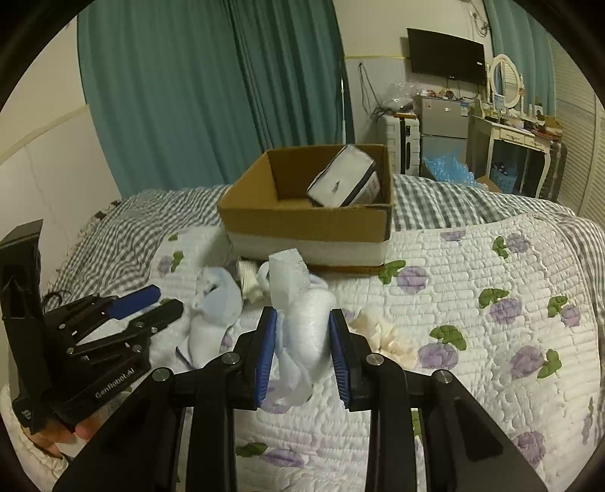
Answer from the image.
Is the spot at pixel (306, 196) or the point at (302, 326) the nearer one?
the point at (302, 326)
Roughly how far is the floral quilt at (473, 303) from the spot at pixel (306, 196) in the actual scene?
34.6 cm
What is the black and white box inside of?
The open cardboard box.
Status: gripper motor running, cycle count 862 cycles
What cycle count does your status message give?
The status message gives a cycle count of 862 cycles.
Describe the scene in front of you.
You are looking over a bed with a white quilt patterned with purple flowers and green leaves, where an open cardboard box and some pale soft items are lying. Your black and blue gripper fingers are holding a white, plastic-like item above the bed. Behind it are teal curtains, a wall-mounted television and a white dressing table with an oval mirror.
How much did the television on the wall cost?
Can't tell from the photo.
Taking depth into account, what's the distance between the spot at pixel (477, 350) and the spot at pixel (149, 279)?
53.7 cm
Tell me how far it is between the small fridge at (442, 117) and the point at (302, 326).
181.1 cm
